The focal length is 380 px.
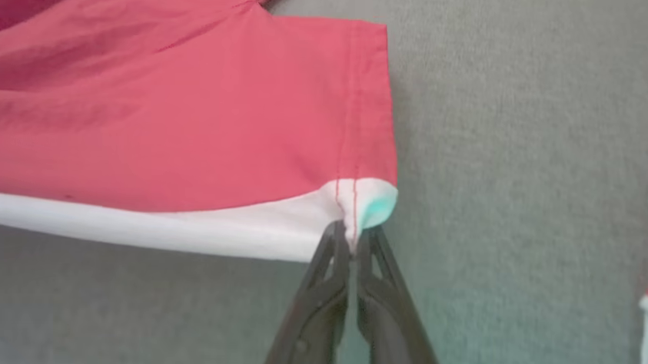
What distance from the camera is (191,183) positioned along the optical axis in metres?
0.17

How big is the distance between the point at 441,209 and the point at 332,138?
0.06 metres

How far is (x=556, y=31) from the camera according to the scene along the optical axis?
8.68 inches

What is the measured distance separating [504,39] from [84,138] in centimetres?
23.7

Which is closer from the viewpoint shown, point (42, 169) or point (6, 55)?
point (42, 169)

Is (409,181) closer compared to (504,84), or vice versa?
(409,181)

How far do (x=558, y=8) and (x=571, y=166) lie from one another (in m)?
0.13

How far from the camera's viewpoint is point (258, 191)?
16.5cm

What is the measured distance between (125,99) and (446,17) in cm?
19.5

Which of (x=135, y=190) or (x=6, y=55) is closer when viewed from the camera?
(x=135, y=190)

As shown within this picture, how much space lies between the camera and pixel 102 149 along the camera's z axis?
0.636 ft

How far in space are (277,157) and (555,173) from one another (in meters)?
0.13

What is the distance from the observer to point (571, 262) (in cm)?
14.5

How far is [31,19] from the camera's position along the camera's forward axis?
0.27 meters

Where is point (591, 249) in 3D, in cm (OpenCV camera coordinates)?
(11.0, 2.7, 14.6)

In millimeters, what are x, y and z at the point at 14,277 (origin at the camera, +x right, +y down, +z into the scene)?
(-146, 45, 183)

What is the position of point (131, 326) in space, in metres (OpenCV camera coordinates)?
(-0.081, 0.061, 0.161)

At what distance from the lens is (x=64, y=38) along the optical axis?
24.2cm

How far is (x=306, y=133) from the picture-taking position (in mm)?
174

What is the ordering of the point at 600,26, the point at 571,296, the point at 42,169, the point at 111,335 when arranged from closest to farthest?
the point at 571,296, the point at 111,335, the point at 42,169, the point at 600,26

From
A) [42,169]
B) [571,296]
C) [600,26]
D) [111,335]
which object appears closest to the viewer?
[571,296]

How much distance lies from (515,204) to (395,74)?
0.10 m

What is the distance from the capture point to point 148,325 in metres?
0.16
